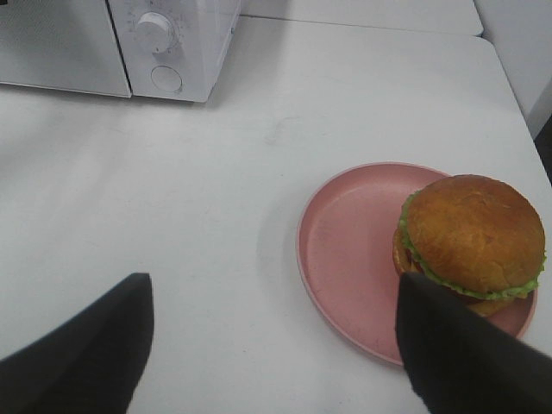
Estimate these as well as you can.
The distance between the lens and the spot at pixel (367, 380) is 33.4 cm.
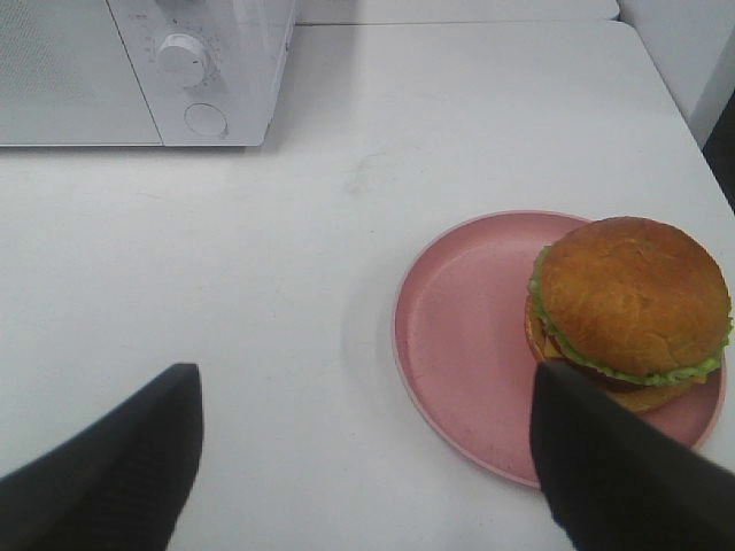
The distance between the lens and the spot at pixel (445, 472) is 34.1 cm.
